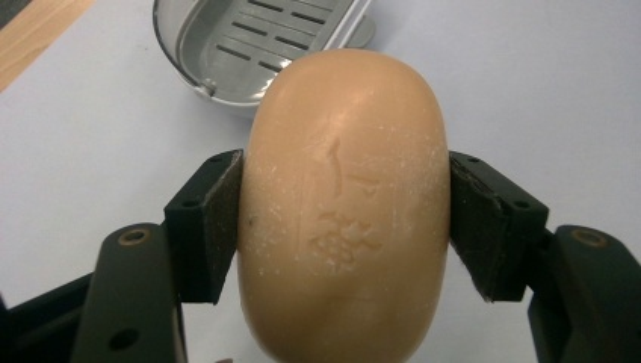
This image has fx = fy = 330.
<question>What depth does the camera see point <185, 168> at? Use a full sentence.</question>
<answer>From the lens, point <185, 168> is about 199 millimetres away.</answer>
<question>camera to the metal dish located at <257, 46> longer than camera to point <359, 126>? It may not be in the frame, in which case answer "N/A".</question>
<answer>yes</answer>
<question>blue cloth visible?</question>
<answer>no</answer>
